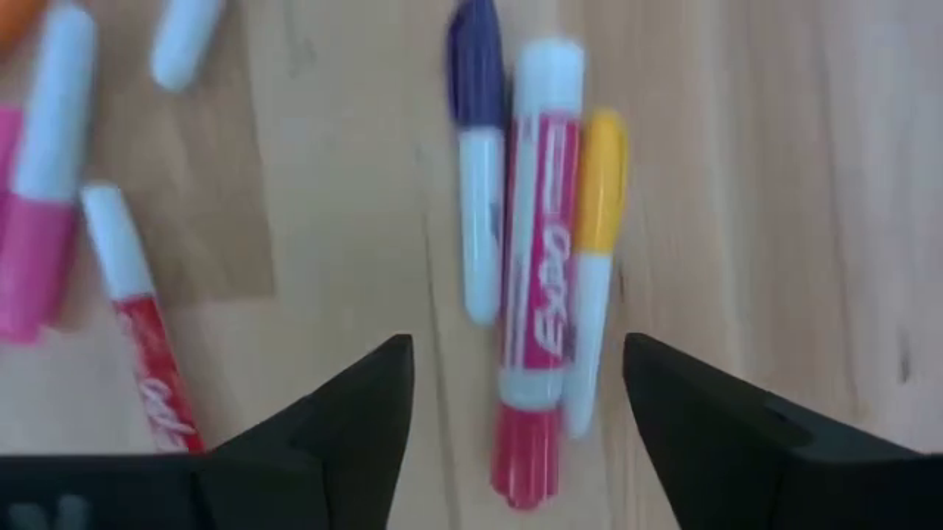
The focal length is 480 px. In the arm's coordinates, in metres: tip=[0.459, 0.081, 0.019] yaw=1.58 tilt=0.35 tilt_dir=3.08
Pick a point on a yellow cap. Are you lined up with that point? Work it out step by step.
Yellow cap: pixel (593, 252)
Going straight down, the gripper lands at: (514, 341)
Offset right in the image ≈ 0.021 m
Offset up in the image ≈ 0.023 m
Image right, in the arm's axes = (cos(yaw), sin(yaw)) = (cos(1.58), sin(1.58)) = (-0.009, 1.000)
Image up, in the arm's axes = (-sin(yaw), cos(yaw)) = (-1.000, -0.009)
Move = offset right × image right + offset up × image up = 0.021 × (-0.009, 1.000) + 0.023 × (-1.000, -0.009) = (-0.023, 0.021) m
Goal = tip + move = (0.459, 0.081) + (-0.023, 0.021) = (0.436, 0.102) m
Length of the move = √((-0.023)² + 0.021²) = 0.031 m
Lined up (within 0.02 m)? 0.031 ≥ 0.02, so no
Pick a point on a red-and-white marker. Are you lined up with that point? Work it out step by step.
Red-and-white marker: pixel (534, 295)
Going straight down, the gripper lands at: (514, 341)
Offset right in the image ≈ 0.005 m
Offset up in the image ≈ 0.012 m
Image right, in the arm's axes = (cos(yaw), sin(yaw)) = (cos(1.58), sin(1.58)) = (-0.009, 1.000)
Image up, in the arm's axes = (-sin(yaw), cos(yaw)) = (-1.000, -0.009)
Move = offset right × image right + offset up × image up = 0.005 × (-0.009, 1.000) + 0.012 × (-1.000, -0.009) = (-0.012, 0.005) m
Goal = tip + move = (0.459, 0.081) + (-0.012, 0.005) = (0.447, 0.086) m
Length of the move = √((-0.012)² + 0.005²) = 0.013 m
Lined up (within 0.02 m)? 0.013 < 0.02, so yes
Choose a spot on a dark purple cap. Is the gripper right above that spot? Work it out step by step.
Dark purple cap: pixel (476, 71)
Going straight down, the gripper lands at: (514, 341)
Offset right in the image ≈ -0.009 m
Offset up in the image ≈ 0.070 m
Image right, in the arm's axes = (cos(yaw), sin(yaw)) = (cos(1.58), sin(1.58)) = (-0.009, 1.000)
Image up, in the arm's axes = (-sin(yaw), cos(yaw)) = (-1.000, -0.009)
Move = offset right × image right + offset up × image up = -0.009 × (-0.009, 1.000) + 0.070 × (-1.000, -0.009) = (-0.070, -0.010) m
Goal = tip + move = (0.459, 0.081) + (-0.070, -0.010) = (0.389, 0.071) m
Length of the move = √((-0.070)² + (-0.010)²) = 0.071 m
Lined up (within 0.02 m)? 0.071 ≥ 0.02, so no
